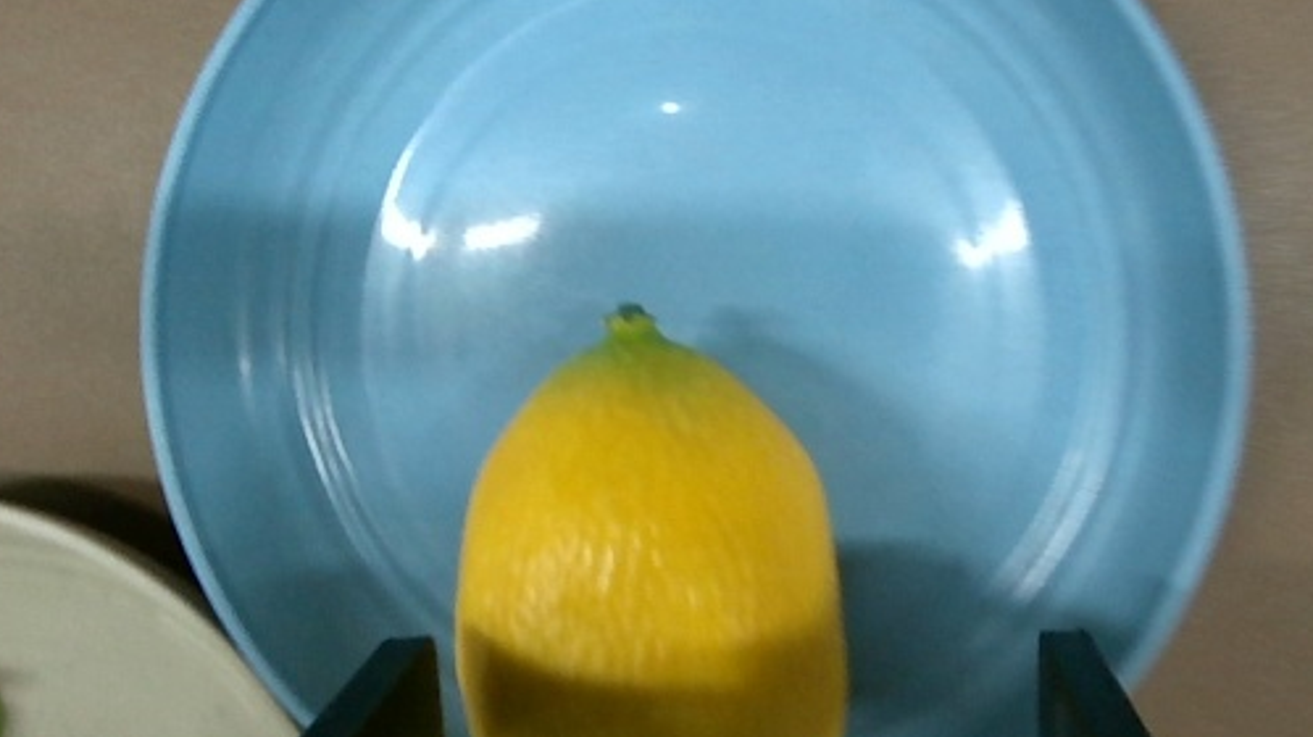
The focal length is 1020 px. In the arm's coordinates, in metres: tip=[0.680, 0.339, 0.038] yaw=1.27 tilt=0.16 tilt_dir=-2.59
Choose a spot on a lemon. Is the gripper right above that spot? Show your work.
Lemon: pixel (653, 667)
Spot straight below the gripper: (741, 646)
Offset right in the picture ≈ -0.009 m
Offset up in the picture ≈ 0.005 m (measured parallel to the ground, though from here the point appears below the landing spot)
Picture right, in the arm's axes = (cos(yaw), sin(yaw)) = (cos(1.27), sin(1.27)) = (0.296, 0.955)
Picture up, in the arm's axes = (-sin(yaw), cos(yaw)) = (-0.955, 0.296)
Move = offset right * picture right + offset up * picture up = -0.009 * (0.296, 0.955) + 0.005 * (-0.955, 0.296) = (-0.007, -0.007) m
Goal = tip + move = (0.680, 0.339) + (-0.007, -0.007) = (0.673, 0.332) m
Distance to move = sqrt((-0.007)^2 + (-0.007)^2) = 0.010 m
Lined up (within 0.02 m)? 0.010 < 0.02, so yes
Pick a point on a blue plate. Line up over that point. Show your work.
Blue plate: pixel (724, 48)
Spot straight below the gripper: (741, 646)
Offset right in the picture ≈ -0.008 m
Offset up in the picture ≈ 0.103 m
Picture right, in the arm's axes = (cos(yaw), sin(yaw)) = (cos(1.27), sin(1.27)) = (0.296, 0.955)
Picture up, in the arm's axes = (-sin(yaw), cos(yaw)) = (-0.955, 0.296)
Move = offset right * picture right + offset up * picture up = -0.008 * (0.296, 0.955) + 0.103 * (-0.955, 0.296) = (-0.101, 0.023) m
Goal = tip + move = (0.680, 0.339) + (-0.101, 0.023) = (0.579, 0.362) m
Distance to move = sqrt((-0.101)^2 + 0.023^2) = 0.104 m
Lined up before the move (within 0.02 m)? 0.104 >= 0.02, so no
